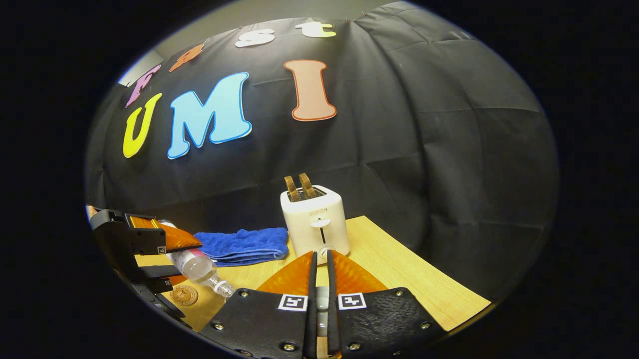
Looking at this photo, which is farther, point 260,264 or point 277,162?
point 277,162

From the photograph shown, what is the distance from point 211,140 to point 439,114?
73.2cm

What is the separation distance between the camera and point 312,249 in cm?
30.0

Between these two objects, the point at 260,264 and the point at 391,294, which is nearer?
the point at 391,294

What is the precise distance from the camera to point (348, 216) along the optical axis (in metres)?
0.586

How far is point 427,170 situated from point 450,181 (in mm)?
92

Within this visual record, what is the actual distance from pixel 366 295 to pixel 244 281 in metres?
0.331

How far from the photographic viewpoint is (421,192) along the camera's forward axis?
1.553 ft

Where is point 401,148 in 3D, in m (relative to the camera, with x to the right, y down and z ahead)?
(0.282, -0.139, 0.490)

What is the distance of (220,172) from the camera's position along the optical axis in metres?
0.447

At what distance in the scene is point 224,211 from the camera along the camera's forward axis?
474 mm

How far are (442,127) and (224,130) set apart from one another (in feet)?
2.244

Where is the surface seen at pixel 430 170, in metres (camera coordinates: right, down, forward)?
(0.357, -0.049, 0.427)

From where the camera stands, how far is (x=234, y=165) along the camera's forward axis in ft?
1.497

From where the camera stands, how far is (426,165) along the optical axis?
1.434 ft

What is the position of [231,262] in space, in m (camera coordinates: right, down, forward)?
(-0.236, 0.238, 0.331)

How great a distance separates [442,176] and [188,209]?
2.867 ft

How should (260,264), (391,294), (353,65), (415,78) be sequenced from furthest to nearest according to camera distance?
(353,65), (415,78), (260,264), (391,294)

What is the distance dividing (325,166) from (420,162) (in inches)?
12.96

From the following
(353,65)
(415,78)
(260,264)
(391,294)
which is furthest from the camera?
(353,65)

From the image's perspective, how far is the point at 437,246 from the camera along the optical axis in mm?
408

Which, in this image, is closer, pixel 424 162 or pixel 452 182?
pixel 452 182

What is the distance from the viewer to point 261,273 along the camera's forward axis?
0.297 metres
